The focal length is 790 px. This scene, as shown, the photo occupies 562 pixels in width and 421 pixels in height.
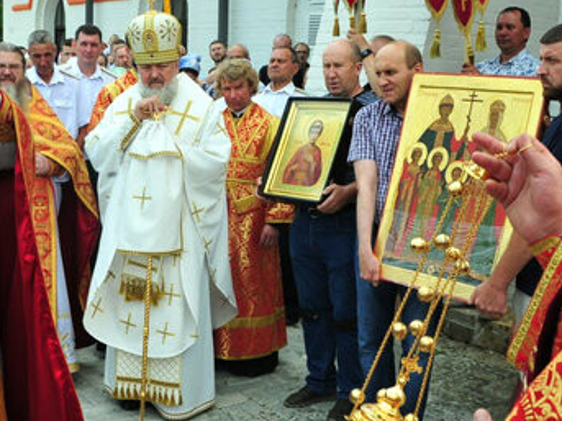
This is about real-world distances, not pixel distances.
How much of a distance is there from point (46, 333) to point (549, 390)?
6.87 ft

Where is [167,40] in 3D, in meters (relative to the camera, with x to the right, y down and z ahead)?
(-0.67, -1.01, 4.64)

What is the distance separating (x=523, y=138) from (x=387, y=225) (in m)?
2.10

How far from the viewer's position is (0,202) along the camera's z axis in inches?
110

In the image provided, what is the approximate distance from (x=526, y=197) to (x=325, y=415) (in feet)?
11.3

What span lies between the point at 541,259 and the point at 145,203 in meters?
3.24

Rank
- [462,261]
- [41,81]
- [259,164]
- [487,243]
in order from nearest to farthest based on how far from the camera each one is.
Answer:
[462,261] < [487,243] < [259,164] < [41,81]

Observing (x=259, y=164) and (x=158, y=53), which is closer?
(x=158, y=53)

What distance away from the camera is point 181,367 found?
15.4 ft

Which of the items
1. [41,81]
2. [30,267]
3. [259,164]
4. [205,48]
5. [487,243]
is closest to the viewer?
[30,267]

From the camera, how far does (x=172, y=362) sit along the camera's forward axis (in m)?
4.68

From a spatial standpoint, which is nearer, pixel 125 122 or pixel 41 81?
pixel 125 122

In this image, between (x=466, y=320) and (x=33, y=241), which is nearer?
(x=33, y=241)

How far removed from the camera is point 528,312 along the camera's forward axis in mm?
1659

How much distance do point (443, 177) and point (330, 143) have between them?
1352 mm

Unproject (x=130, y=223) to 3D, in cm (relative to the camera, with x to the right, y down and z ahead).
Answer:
(-90, 8, 463)

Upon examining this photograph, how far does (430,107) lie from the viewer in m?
3.59

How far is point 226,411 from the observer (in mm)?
4845

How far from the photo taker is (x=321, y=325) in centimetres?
503

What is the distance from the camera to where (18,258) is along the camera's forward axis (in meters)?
2.71

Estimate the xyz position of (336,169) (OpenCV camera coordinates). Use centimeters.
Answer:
(33, -24, 474)

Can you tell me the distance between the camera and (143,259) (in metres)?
4.72

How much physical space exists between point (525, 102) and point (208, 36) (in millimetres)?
10424
